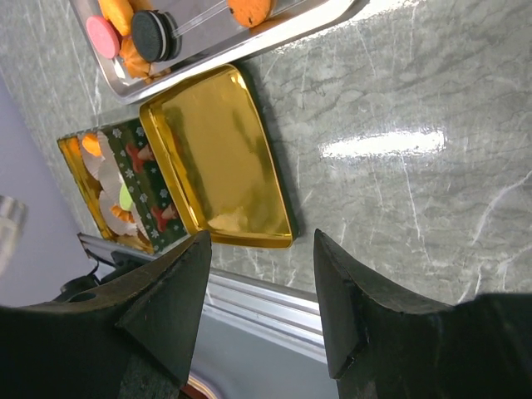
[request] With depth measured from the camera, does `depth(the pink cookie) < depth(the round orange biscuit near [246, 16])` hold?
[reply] No
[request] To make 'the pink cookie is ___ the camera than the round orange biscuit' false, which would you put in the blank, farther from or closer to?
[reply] Closer to
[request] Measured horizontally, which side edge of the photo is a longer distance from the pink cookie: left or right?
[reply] Right
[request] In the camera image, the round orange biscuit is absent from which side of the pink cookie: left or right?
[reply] Left
